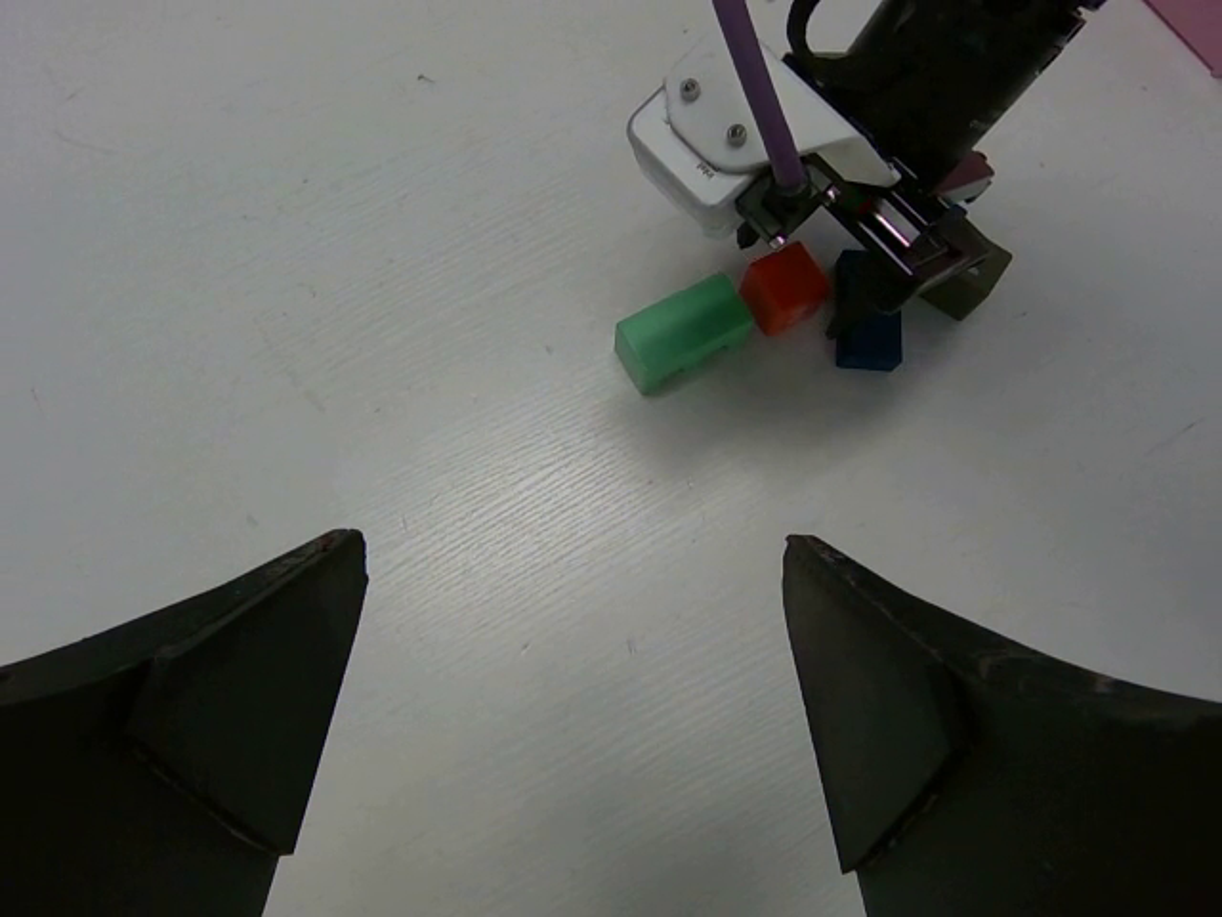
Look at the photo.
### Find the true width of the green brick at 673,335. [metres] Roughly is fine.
approximately 0.03 metres

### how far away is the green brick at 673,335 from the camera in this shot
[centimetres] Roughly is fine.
approximately 35 centimetres

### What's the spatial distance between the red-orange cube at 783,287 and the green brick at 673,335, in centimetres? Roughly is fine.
approximately 6 centimetres

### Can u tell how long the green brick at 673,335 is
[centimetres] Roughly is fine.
approximately 6 centimetres

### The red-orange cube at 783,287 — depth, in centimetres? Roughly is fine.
approximately 36 centimetres

